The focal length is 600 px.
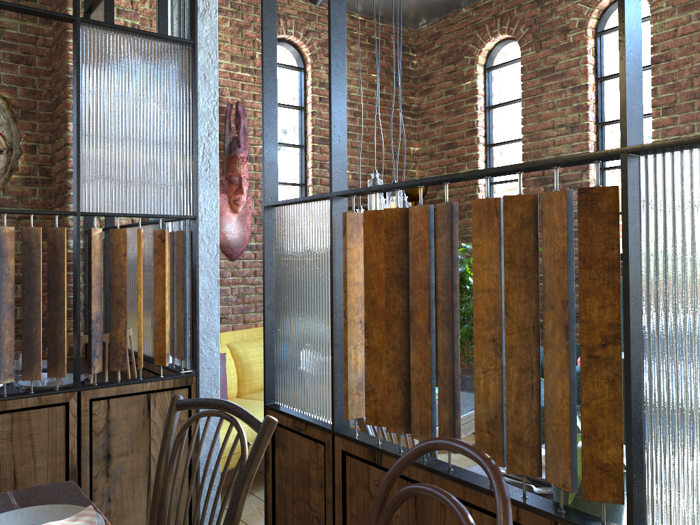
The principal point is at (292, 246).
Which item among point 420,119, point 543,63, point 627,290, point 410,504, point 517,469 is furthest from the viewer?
point 420,119

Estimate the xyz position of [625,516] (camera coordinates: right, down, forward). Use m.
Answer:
(0.68, 0.55, 1.24)

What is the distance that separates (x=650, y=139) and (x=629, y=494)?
12.0ft

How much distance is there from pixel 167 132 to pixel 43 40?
77.2 inches

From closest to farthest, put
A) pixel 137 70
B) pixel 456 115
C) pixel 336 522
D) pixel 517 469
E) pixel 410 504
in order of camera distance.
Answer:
pixel 517 469 → pixel 410 504 → pixel 336 522 → pixel 137 70 → pixel 456 115

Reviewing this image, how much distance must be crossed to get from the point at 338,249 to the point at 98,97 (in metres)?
1.12

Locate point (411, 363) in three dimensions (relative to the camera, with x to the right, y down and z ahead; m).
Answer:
(0.26, 0.25, 1.30)

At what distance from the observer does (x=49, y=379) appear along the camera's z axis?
2592 millimetres

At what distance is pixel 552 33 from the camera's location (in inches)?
170

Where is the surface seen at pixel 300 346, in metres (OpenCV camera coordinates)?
(0.02, 0.28, 1.68)

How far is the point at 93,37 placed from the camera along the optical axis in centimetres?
209

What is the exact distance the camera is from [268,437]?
134 cm

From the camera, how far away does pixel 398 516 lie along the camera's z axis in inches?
52.0

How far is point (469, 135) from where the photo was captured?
4.92 metres

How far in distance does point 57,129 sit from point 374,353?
2.87 meters

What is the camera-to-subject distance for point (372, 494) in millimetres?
1393

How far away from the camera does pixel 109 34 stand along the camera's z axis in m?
2.13

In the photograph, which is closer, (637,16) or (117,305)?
(637,16)

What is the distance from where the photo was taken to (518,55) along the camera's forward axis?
15.4 ft

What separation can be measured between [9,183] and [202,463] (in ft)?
6.75

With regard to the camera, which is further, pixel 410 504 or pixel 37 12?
pixel 37 12

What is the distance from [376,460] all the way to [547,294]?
23.0 inches

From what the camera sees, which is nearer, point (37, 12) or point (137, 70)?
point (37, 12)
